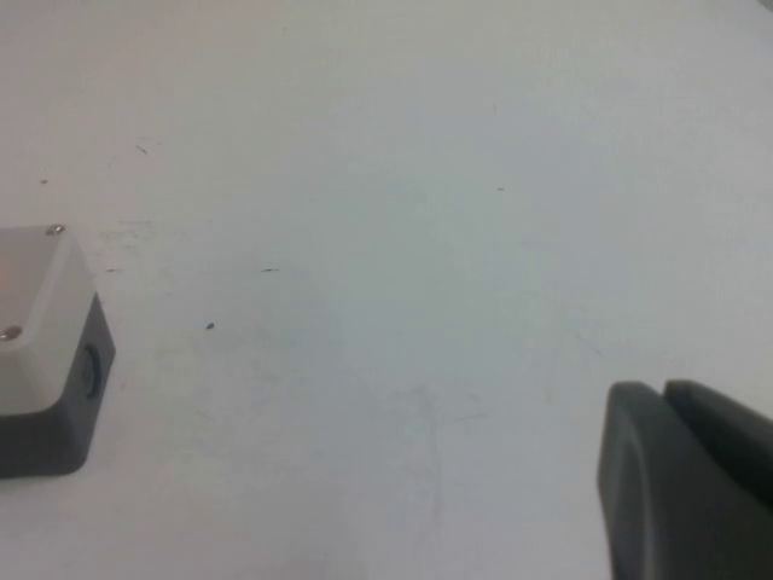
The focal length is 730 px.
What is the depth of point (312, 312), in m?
0.338
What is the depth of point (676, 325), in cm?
32.5
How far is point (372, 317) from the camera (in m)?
0.335
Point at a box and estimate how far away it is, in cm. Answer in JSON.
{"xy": [42, 351], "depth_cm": 24.1}
